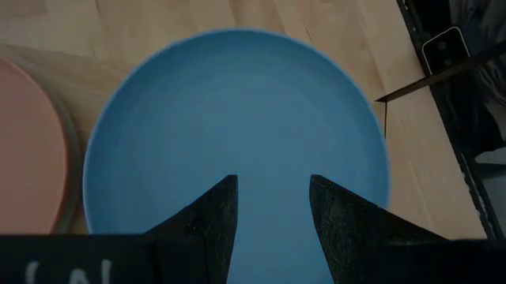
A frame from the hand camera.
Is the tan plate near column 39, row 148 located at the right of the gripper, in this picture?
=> No.
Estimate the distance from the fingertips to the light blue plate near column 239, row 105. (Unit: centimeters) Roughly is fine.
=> 11 centimeters.
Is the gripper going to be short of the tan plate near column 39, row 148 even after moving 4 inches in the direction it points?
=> No.
